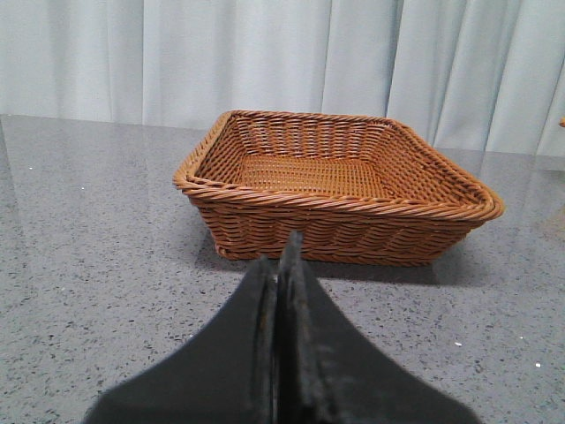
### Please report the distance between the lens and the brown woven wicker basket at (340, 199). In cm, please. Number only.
29.5

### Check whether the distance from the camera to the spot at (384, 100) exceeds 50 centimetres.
yes

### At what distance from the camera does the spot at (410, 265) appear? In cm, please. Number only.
34.6

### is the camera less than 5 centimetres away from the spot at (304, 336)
no

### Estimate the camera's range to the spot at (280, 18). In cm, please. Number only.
71.5

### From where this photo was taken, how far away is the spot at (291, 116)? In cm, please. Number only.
60.2

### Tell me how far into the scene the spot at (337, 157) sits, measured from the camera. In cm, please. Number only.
61.2

